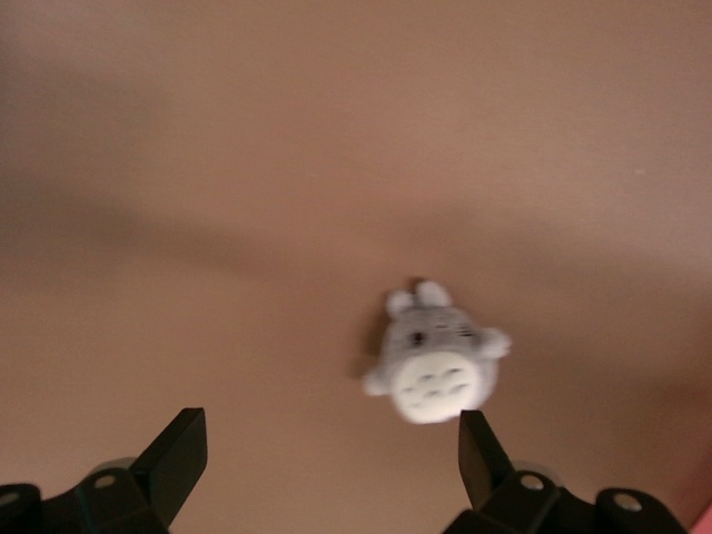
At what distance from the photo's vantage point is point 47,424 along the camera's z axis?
1.168ft

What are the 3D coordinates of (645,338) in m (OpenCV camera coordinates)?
(0.275, 0.064, 0.410)

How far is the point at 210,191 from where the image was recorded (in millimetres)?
314

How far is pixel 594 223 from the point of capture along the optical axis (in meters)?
0.364

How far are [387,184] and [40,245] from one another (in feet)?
0.847

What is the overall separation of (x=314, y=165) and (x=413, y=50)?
10.6cm

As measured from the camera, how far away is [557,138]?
0.336 metres

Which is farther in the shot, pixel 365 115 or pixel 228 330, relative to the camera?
pixel 228 330

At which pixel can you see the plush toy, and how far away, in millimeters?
(435,363), 313 millimeters

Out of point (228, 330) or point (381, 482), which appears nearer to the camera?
point (228, 330)

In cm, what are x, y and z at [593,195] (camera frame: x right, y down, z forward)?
(19.4, -6.3, 35.5)

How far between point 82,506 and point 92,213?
264 millimetres

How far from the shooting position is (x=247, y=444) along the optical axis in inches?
15.28

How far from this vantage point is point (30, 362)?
337 mm

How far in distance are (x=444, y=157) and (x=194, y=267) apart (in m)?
0.209

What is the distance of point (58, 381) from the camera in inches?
13.58

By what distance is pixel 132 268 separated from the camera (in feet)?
1.063

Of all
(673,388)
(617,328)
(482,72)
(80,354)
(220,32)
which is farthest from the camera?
(673,388)
